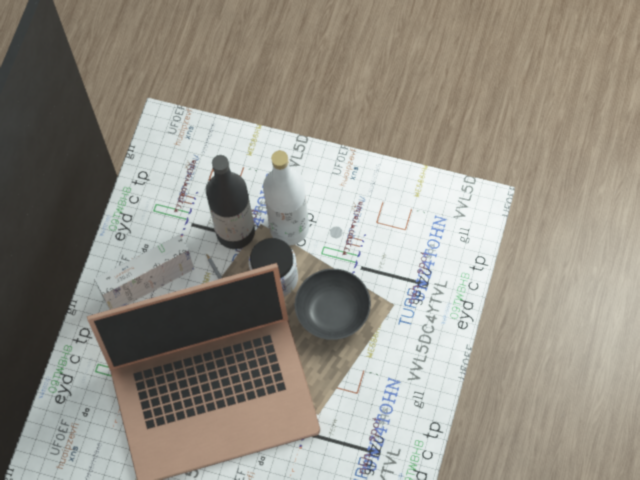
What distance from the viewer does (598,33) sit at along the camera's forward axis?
12.679ft

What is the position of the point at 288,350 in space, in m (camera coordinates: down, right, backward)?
(0.204, -0.058, -2.896)

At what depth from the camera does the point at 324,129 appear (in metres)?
3.790

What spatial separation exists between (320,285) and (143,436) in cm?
43.2

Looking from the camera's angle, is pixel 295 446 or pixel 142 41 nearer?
pixel 295 446

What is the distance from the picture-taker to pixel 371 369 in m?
2.888

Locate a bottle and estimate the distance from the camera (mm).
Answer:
(229, 206), 2818 mm

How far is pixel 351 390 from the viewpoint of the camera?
113.12 inches

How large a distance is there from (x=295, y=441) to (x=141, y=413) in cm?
28.6

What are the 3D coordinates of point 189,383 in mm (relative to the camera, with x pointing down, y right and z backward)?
(263, -239, -2877)

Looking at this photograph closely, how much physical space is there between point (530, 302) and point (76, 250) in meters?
1.036

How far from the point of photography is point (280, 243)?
2.882 metres

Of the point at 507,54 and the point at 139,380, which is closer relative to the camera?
the point at 139,380

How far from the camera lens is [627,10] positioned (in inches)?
153.03

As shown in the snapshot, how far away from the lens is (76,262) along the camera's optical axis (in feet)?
11.279

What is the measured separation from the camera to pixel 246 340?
2906mm

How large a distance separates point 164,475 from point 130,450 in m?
0.079
